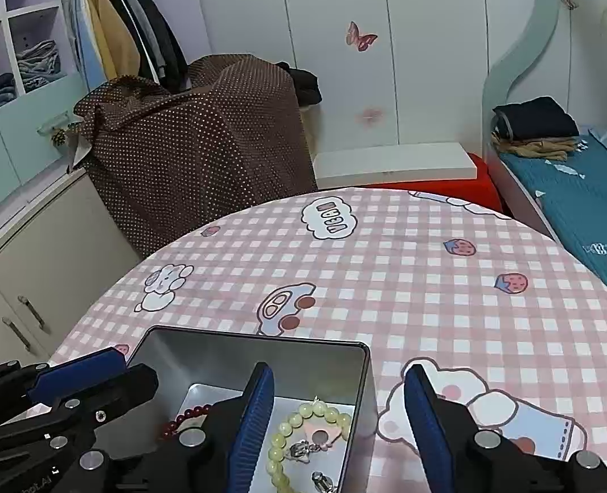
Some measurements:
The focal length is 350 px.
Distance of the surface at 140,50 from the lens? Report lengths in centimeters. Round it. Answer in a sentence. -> The camera is separated from the surface at 140,50 by 103 cm.
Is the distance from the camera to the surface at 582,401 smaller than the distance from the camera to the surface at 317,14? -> yes
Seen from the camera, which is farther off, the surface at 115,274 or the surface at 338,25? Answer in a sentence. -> Between the surface at 115,274 and the surface at 338,25, the more distant from the lens is the surface at 338,25.
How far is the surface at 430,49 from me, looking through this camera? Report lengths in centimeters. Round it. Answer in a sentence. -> The surface at 430,49 sits 118 cm from the camera.
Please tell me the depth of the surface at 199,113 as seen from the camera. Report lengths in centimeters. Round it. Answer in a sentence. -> Along the camera's viewing axis, the surface at 199,113 is 73 cm out.
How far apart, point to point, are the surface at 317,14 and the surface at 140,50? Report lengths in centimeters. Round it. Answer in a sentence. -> The estimated distance from the surface at 140,50 to the surface at 317,14 is 68 cm.
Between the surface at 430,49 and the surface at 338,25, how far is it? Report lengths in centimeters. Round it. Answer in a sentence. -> In the real scene, the surface at 338,25 and the surface at 430,49 are separated by 37 cm, point to point.
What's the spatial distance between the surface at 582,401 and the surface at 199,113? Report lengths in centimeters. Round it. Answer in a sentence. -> The surface at 582,401 and the surface at 199,113 sit about 81 cm from each other.
